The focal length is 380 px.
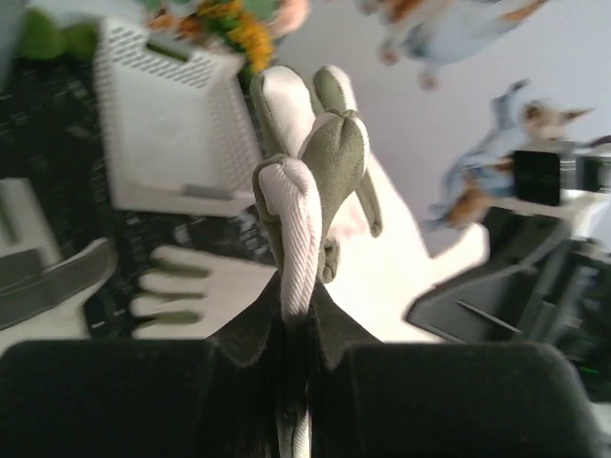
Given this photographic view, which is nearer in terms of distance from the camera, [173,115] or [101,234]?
[101,234]

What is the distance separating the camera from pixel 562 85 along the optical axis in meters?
0.594

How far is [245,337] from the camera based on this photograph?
8.2 cm

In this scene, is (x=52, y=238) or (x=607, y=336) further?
(x=52, y=238)

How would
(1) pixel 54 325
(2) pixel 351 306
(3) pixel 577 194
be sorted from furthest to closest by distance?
1. (1) pixel 54 325
2. (3) pixel 577 194
3. (2) pixel 351 306

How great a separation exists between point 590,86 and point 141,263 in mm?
714

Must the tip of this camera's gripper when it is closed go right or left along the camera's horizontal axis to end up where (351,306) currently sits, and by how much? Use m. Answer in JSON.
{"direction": "right", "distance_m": 0.027}

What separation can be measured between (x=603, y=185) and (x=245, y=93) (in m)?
0.711

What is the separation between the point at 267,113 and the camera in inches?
5.91

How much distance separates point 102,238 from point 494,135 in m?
0.660

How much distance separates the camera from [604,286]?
0.264m

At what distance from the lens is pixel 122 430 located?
0.096 ft

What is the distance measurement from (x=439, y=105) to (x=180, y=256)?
55.1 centimetres

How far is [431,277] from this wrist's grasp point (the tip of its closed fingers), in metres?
0.103

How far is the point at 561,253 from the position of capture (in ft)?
0.771

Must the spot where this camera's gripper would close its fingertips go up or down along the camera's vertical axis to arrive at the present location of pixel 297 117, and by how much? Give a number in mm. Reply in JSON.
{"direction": "up", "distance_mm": 66}

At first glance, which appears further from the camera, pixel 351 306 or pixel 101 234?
pixel 101 234

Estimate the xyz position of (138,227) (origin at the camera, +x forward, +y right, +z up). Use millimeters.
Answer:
(503, -215, 7)

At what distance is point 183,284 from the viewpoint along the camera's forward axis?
0.498 meters

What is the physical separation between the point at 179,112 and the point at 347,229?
1.852 ft

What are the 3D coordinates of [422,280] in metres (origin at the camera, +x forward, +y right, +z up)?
(0.210, 0.070, -0.027)

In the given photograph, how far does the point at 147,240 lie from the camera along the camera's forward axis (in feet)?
1.648

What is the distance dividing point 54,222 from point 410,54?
66.8 cm

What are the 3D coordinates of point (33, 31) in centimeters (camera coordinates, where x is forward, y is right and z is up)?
(50.4, -36.0, 27.3)

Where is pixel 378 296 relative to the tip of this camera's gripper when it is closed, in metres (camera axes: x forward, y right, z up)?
(0.042, 0.042, -0.014)

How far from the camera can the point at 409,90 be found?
2.431 feet

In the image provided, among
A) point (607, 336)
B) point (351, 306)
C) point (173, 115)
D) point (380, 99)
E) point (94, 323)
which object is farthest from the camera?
point (380, 99)
